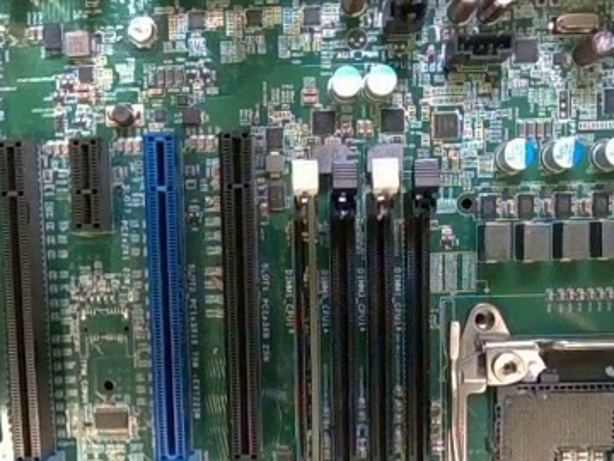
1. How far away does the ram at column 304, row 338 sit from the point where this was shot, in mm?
Around 187mm.
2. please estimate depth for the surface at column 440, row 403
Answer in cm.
The surface at column 440, row 403 sits about 18.8cm away.
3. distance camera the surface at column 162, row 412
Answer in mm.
Approximately 179mm.
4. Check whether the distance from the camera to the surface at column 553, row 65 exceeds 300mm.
No
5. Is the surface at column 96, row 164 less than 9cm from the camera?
No
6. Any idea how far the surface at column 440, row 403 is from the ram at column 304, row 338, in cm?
Around 4.3cm.
